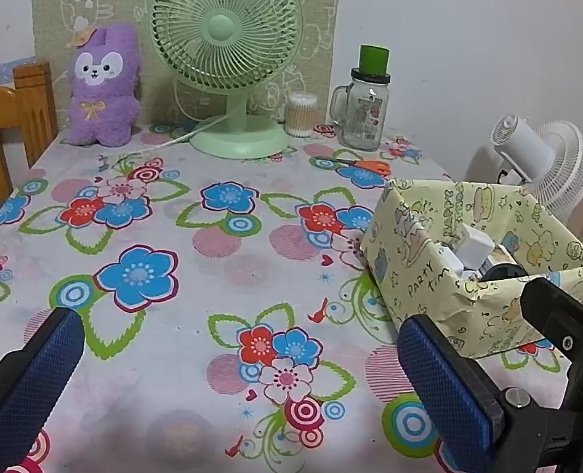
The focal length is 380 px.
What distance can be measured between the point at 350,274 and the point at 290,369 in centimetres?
13.7

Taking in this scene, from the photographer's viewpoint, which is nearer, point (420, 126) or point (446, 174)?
point (446, 174)

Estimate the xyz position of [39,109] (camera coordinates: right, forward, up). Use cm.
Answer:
(-47.0, 56.7, 23.4)

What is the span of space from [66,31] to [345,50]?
1.823ft

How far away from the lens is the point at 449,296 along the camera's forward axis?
0.247m

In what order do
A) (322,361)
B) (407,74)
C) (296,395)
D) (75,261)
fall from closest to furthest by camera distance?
(296,395) → (322,361) → (75,261) → (407,74)

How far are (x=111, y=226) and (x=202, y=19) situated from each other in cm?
29.0

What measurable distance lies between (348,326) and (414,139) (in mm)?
655

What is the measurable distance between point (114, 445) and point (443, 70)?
0.898 m

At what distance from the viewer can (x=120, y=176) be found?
503mm

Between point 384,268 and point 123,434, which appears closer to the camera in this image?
point 123,434

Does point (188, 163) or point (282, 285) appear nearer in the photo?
point (282, 285)

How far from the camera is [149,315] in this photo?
12.28 inches

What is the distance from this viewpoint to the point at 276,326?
0.323 metres

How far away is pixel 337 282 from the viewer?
0.378 metres

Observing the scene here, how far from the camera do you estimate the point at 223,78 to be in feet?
1.608

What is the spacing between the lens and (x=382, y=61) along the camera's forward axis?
0.592 metres

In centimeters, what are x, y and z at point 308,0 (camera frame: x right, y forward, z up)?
(4.5, 62.2, 44.5)

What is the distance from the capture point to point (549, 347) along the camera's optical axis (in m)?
0.320

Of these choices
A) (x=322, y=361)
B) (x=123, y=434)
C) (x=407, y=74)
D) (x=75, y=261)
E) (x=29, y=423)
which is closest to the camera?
(x=29, y=423)

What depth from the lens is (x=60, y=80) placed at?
0.586 m

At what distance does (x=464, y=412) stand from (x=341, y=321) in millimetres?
262

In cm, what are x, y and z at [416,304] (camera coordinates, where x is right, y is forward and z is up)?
(9.9, 28.5, -5.4)
